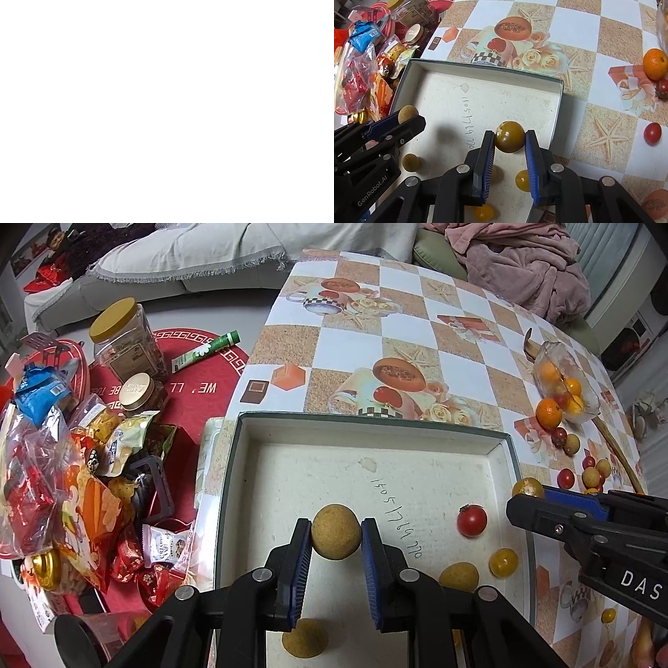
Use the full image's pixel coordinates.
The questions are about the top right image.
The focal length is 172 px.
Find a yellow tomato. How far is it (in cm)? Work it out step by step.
Location: (510, 136)
Edges: (510, 120), (510, 153)
Span in pixels = 153 - 120 = 33 px
True span ≈ 2.3 cm
Distance = focal length · true span / span in pixels = 172 · 2.3 / 33 = 12.0 cm
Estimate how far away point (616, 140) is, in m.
0.151
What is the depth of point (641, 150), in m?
0.138
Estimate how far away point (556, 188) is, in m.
0.066
